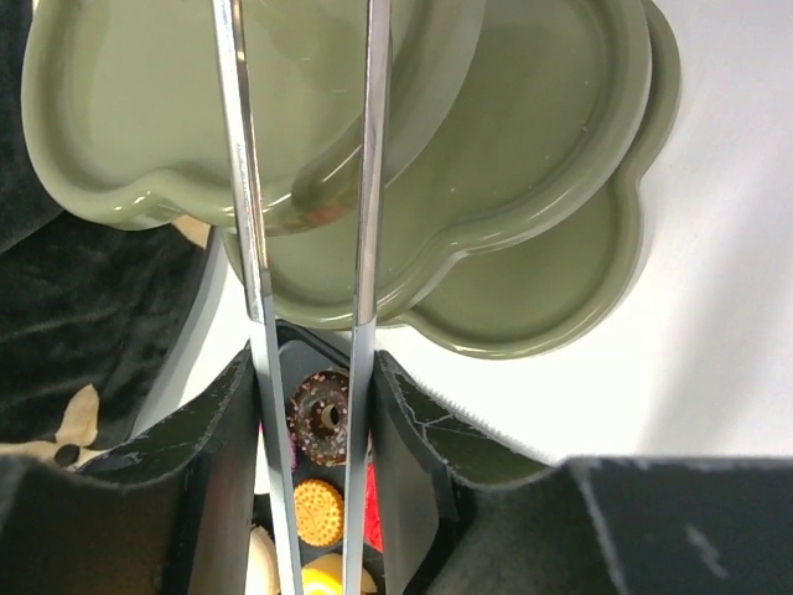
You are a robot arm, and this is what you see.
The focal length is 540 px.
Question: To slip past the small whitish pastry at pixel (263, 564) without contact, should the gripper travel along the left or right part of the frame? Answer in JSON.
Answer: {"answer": "right"}

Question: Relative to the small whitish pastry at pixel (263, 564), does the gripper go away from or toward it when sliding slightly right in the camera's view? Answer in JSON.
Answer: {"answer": "away from"}

